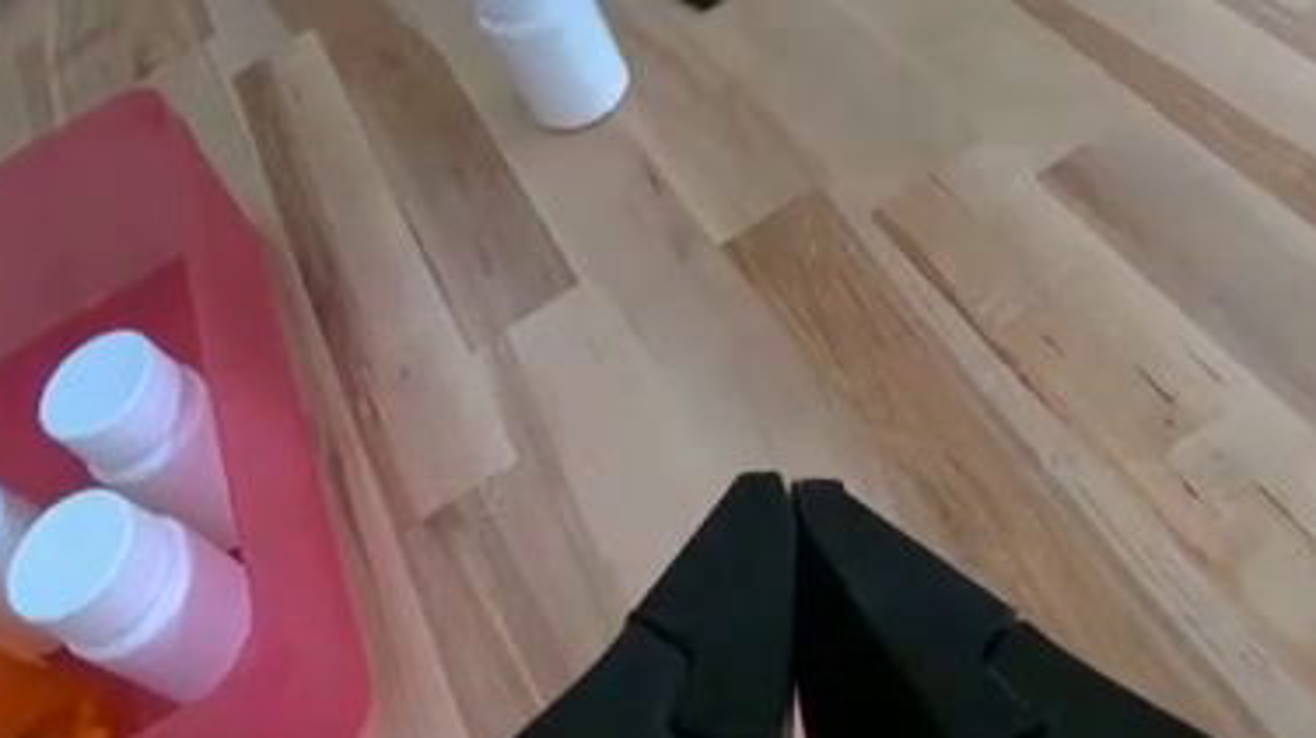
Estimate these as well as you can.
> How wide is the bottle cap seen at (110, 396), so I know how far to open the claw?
3.3 cm
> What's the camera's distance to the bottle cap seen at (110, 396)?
30.9 cm
